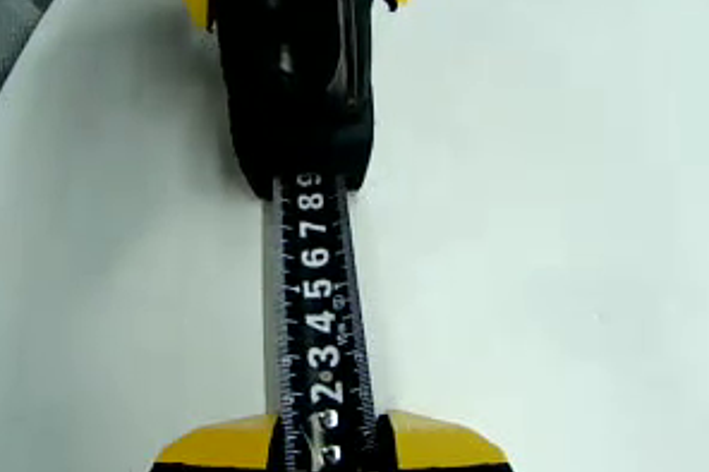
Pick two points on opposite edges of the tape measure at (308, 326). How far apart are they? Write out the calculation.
Physical size ≈ 2.2 cm
Endpoints: (278, 329), (360, 323)
Size in pixels = √((360 - 278)² + (329 - 323)²) = 82 px
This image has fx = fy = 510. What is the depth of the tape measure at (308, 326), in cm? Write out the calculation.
Distance from the camera = focal length · physical size / size in pixels = 510 · 2.2 / 82 = 13.7 cm
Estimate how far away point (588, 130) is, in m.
0.185
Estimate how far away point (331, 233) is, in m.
0.149
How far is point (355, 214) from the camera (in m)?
0.166
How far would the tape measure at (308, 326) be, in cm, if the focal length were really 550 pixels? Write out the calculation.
Distance from the camera = focal length · physical size / size in pixels = 550 · 2.2 / 82 = 14.8 cm
